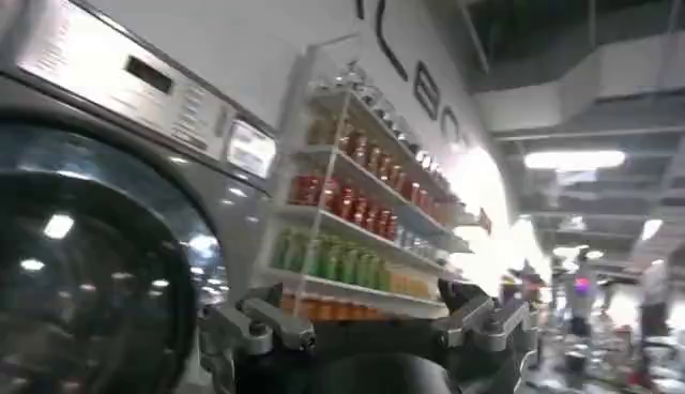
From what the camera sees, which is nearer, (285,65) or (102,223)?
(102,223)

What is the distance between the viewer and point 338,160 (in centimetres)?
180.6

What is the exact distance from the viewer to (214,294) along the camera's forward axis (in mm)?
643

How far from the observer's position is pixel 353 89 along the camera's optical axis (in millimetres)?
1878

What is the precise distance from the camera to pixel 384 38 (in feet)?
9.296

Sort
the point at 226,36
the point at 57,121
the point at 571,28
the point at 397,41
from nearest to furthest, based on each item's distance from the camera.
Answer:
the point at 57,121 → the point at 226,36 → the point at 397,41 → the point at 571,28

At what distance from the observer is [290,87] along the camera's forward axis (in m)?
1.994

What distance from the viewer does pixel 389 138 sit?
2220 mm

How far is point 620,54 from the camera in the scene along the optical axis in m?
4.120

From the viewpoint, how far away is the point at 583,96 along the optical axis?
473.8cm

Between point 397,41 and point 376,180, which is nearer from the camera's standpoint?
point 376,180

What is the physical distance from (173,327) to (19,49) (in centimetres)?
44.8

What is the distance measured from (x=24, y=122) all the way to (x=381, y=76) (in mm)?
2637

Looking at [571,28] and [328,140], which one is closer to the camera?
[328,140]

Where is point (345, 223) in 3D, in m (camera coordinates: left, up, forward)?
(0.008, -0.101, 1.878)

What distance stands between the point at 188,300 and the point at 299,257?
118.6 centimetres

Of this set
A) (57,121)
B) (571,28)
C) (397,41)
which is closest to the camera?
(57,121)

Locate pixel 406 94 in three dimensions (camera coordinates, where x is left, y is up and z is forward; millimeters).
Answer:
(-535, 982, 3189)

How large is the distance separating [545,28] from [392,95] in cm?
296.6

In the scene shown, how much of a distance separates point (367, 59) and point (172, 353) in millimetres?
2471

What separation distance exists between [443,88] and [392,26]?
121.0 cm

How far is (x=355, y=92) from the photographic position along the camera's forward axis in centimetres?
186.1

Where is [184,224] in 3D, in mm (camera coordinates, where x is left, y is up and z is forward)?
(273, -34, 596)
